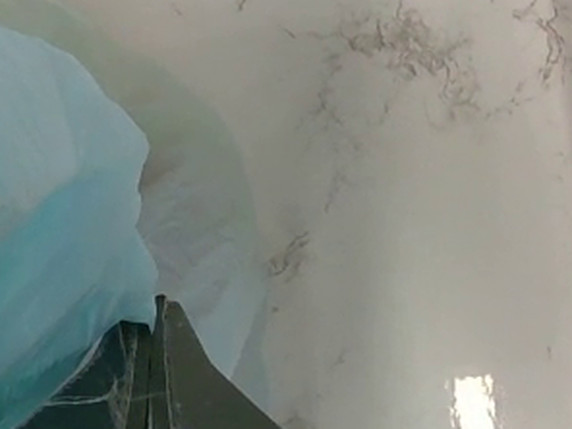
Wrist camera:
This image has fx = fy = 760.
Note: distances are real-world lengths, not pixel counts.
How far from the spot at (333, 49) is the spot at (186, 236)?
It comes to 8.8 cm.
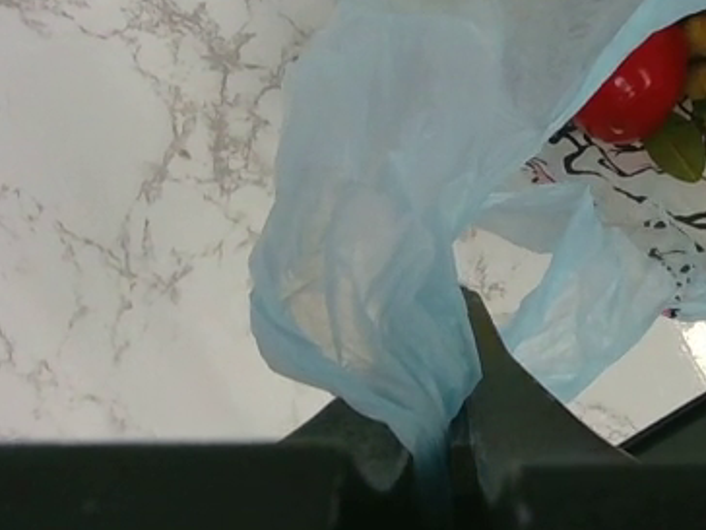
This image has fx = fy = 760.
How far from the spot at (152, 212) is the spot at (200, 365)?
It comes to 9.9 cm.
